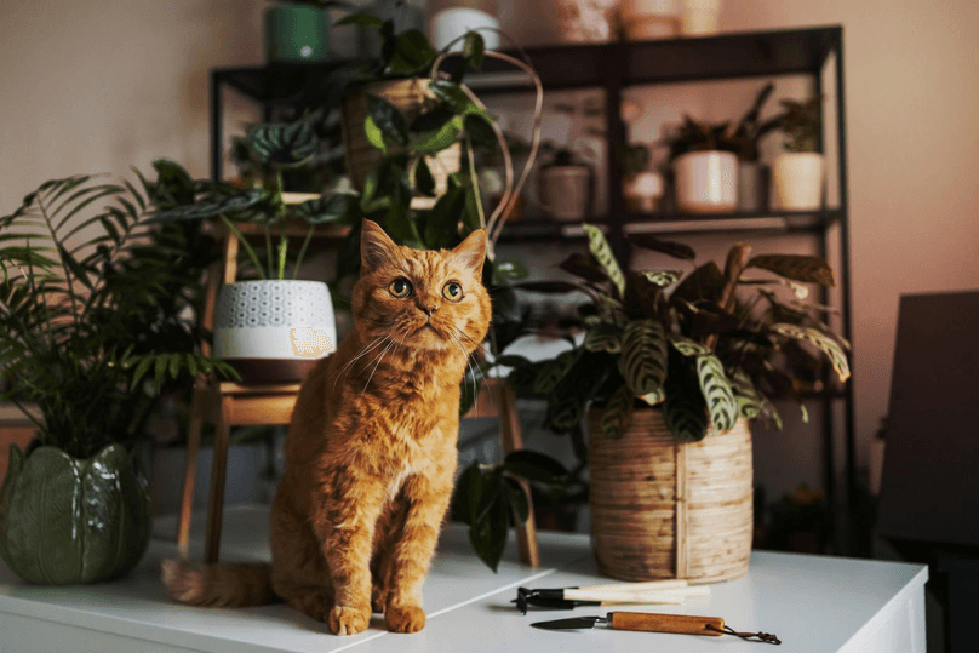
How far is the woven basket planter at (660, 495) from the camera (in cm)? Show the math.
Edges: (652, 408), (652, 580)
Actual size ≈ 22.7 cm
Size in the image = 580 - 408 = 172 px
Focal length ≈ 820 px
Depth = focal length · actual size / size in the image = 820 · 22.7 / 172 = 108.2 cm
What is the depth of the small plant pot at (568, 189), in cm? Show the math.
Edges: (565, 165), (565, 221)
Actual size ≈ 15.9 cm
Size in the image = 221 - 165 = 56 px
Depth = focal length · actual size / size in the image = 820 · 15.9 / 56 = 232.8 cm
